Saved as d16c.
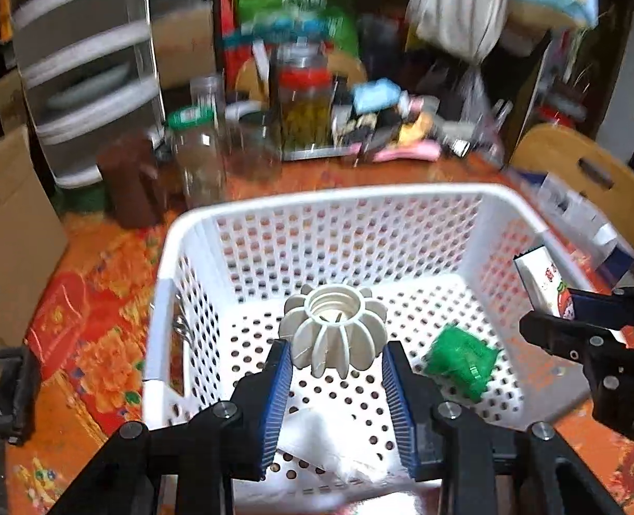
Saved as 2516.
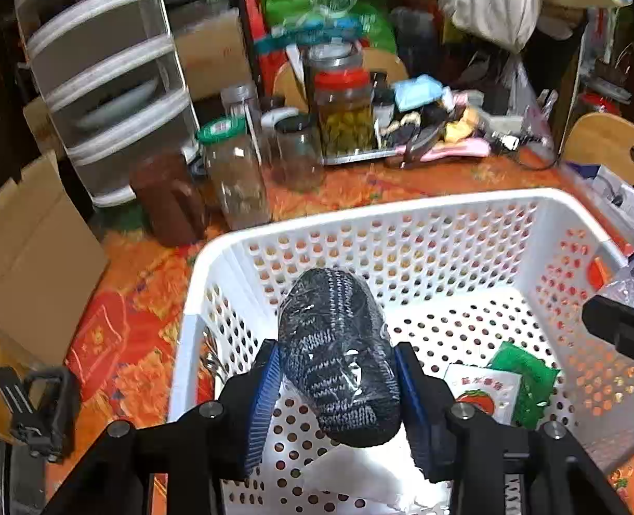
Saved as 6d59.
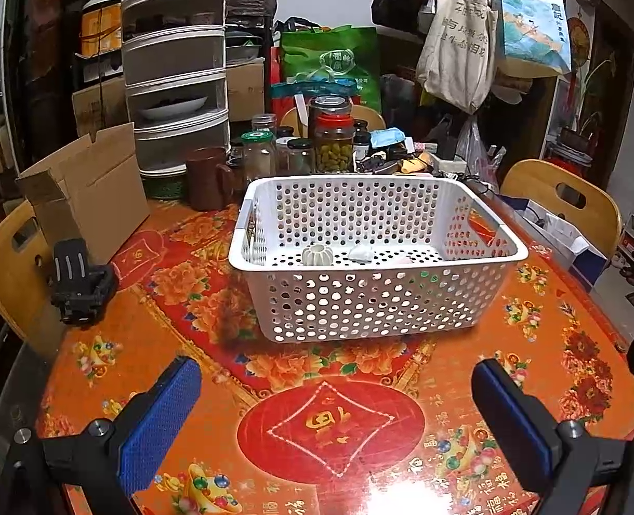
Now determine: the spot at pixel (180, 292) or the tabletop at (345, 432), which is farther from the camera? The spot at pixel (180, 292).
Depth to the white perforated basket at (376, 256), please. 475mm.
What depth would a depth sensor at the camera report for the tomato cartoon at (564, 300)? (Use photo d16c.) 140mm.
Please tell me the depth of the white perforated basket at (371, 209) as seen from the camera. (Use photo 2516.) 232mm.
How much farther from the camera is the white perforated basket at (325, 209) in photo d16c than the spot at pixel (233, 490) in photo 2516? 98mm.
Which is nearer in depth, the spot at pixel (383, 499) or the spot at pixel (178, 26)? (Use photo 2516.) The spot at pixel (383, 499).
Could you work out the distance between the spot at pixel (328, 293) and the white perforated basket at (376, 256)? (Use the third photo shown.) 207mm.
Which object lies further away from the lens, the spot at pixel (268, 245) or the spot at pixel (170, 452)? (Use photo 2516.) The spot at pixel (268, 245).
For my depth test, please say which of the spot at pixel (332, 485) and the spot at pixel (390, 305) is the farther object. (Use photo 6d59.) The spot at pixel (390, 305).
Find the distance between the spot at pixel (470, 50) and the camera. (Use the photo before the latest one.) 730mm.
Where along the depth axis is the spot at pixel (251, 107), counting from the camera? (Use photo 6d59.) 1003mm.
